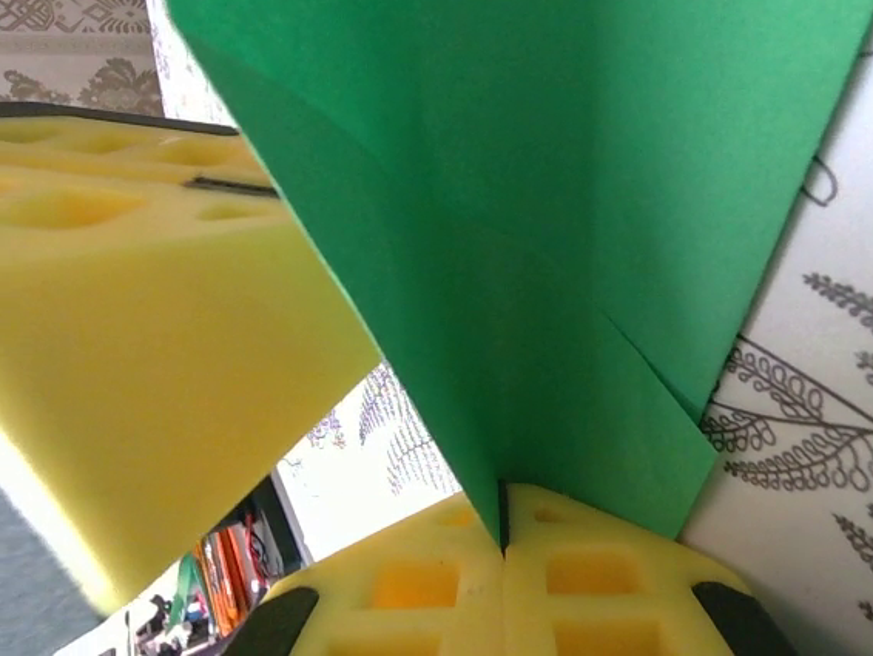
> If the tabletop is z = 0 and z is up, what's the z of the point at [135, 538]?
2.1 inches.
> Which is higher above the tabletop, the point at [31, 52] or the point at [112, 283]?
The point at [31, 52].
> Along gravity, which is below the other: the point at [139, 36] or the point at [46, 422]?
The point at [139, 36].
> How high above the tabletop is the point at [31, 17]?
2.9 inches.
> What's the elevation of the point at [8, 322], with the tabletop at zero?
2.3 inches.
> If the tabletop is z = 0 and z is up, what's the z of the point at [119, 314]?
2.0 inches.
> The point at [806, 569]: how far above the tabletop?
0.0 inches.
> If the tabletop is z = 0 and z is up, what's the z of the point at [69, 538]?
2.3 inches.
